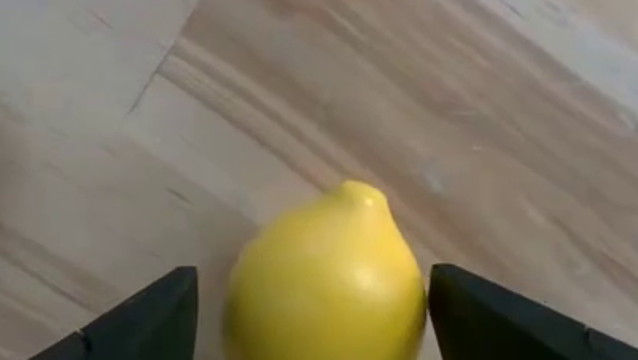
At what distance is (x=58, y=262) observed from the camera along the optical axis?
0.13 meters

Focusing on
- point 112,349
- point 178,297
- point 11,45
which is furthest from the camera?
point 11,45

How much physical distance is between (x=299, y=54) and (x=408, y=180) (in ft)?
0.14

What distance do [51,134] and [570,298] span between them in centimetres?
14.1

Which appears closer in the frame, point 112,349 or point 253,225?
point 112,349

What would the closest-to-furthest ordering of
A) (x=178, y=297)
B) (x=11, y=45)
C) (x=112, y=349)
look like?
(x=112, y=349) → (x=178, y=297) → (x=11, y=45)

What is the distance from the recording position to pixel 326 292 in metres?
0.09

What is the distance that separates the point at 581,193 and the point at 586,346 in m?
0.08

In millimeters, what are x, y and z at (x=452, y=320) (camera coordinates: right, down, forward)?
(24, 26, 97)

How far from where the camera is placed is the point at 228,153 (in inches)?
5.03

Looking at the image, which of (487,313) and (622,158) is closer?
(487,313)

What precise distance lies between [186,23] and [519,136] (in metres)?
0.09

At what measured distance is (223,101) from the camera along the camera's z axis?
4.97 inches

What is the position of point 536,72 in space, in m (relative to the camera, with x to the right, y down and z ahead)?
(0.054, -0.027, 0.134)

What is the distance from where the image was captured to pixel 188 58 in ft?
0.41

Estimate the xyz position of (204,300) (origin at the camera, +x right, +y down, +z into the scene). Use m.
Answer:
(-0.030, 0.031, 0.131)

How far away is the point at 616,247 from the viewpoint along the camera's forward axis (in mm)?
142

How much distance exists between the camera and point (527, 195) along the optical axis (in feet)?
0.45

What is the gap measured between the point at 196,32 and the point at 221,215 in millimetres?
45

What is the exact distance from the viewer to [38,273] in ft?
0.41

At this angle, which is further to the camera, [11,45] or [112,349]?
[11,45]

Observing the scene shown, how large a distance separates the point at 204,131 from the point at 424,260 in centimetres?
6.5

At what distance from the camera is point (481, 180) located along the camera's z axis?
0.14 metres
